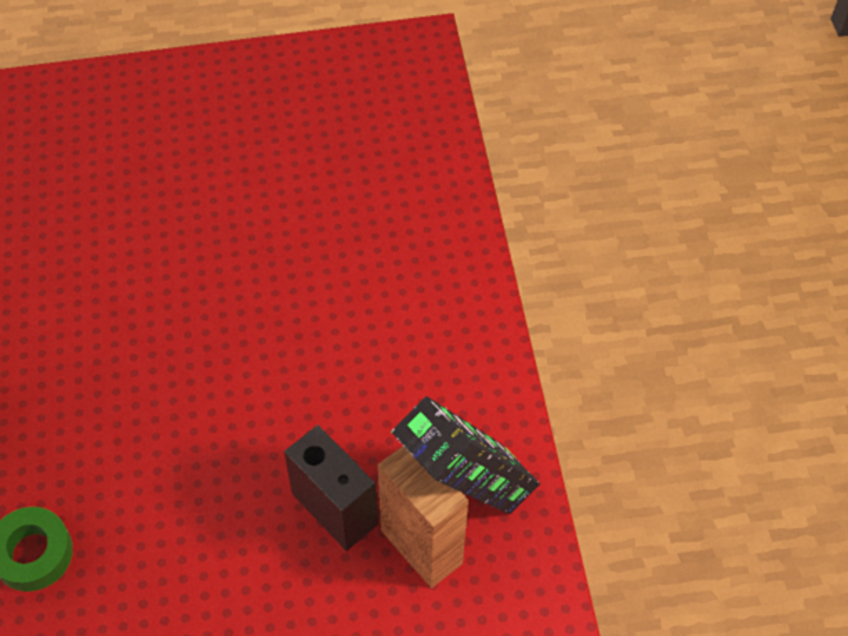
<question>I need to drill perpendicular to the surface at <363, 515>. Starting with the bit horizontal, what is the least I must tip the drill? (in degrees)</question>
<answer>0°</answer>
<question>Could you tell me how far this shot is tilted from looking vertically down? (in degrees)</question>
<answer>33°</answer>
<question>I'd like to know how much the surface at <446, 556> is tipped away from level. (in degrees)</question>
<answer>90°</answer>
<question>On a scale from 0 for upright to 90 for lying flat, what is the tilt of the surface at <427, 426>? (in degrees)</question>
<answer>65°</answer>
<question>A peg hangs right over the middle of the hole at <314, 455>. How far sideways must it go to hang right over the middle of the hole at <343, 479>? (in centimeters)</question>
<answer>3 cm</answer>
